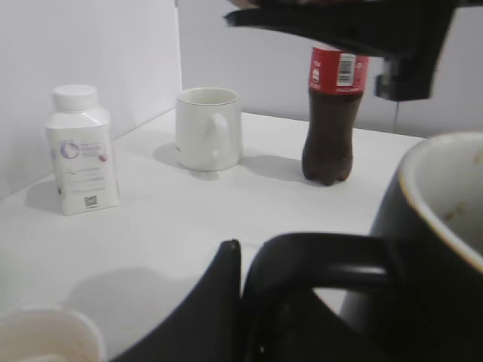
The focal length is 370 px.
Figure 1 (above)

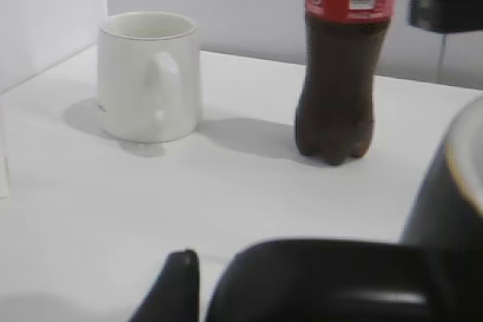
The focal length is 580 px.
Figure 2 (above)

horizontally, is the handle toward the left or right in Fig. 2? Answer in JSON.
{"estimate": "right"}
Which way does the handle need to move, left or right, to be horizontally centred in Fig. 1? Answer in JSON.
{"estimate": "left"}
